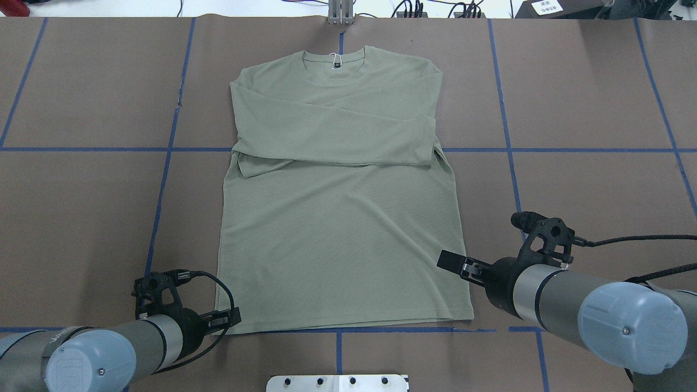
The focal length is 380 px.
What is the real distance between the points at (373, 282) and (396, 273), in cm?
5.1
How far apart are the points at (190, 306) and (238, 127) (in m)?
0.414
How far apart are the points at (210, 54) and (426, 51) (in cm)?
56.2
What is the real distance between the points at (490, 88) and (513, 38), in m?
0.176
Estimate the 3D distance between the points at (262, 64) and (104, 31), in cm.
45.1
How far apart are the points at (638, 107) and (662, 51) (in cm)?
21.7
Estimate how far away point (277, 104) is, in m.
0.934
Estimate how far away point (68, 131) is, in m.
0.905
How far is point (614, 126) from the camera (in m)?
0.930
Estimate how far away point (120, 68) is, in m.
0.976
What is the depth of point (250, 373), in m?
0.728
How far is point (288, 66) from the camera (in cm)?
97.4
